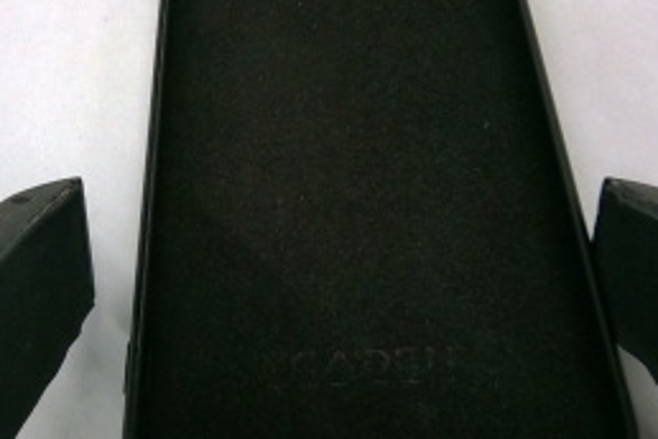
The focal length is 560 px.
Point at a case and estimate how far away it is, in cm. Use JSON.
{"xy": [360, 179], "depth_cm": 9.8}
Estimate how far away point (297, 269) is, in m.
0.093
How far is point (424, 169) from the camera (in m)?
0.098
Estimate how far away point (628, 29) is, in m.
0.123
